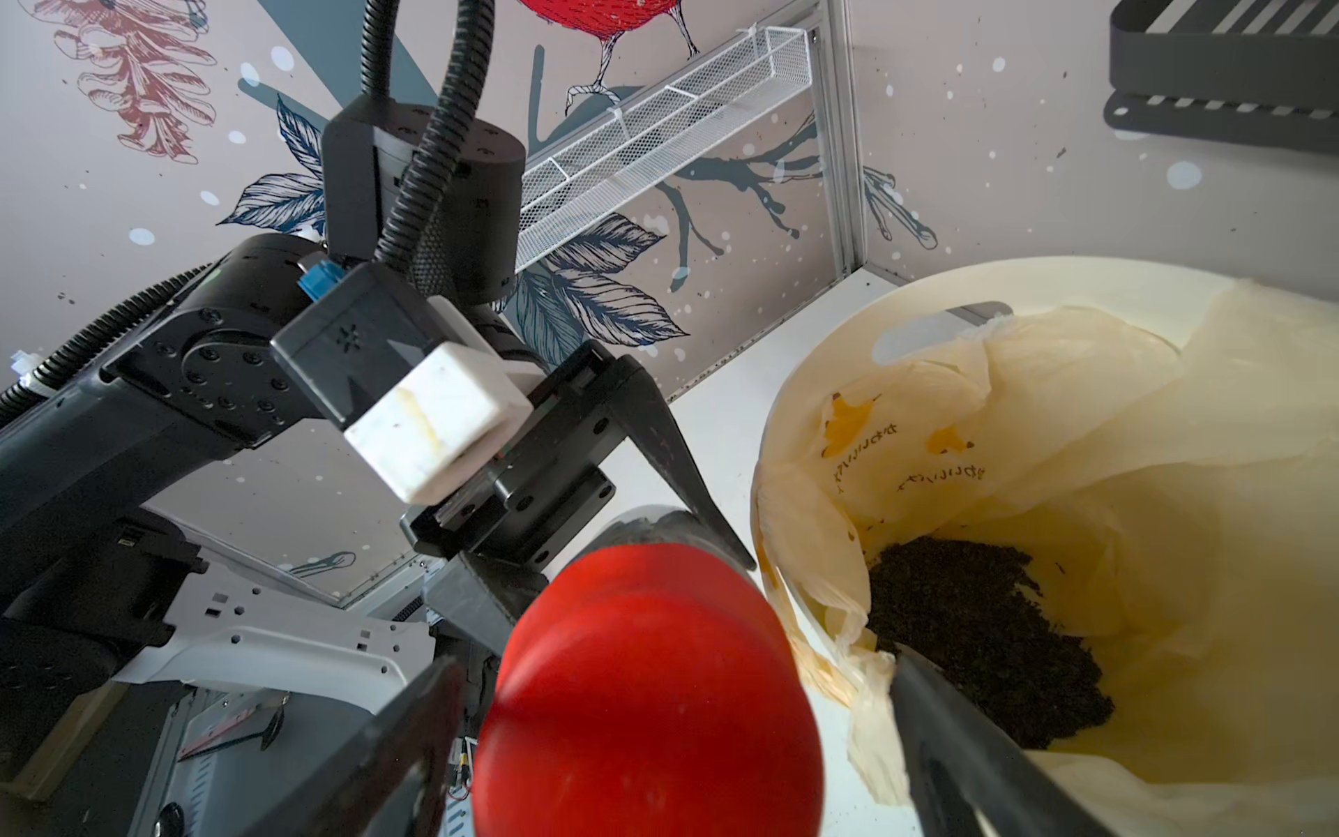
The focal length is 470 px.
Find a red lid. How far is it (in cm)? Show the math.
Location: (648, 727)
Opposite edges: (496, 690), (802, 690)
Span in the image = 802 - 496 = 306 px
Physical span ≈ 5.4 cm
Distance from the camera = focal length × physical span / span in the image = 470 × 5.4 / 306 = 8.3 cm
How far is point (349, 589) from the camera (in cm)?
76.1
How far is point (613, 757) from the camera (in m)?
0.08
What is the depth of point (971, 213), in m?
0.60
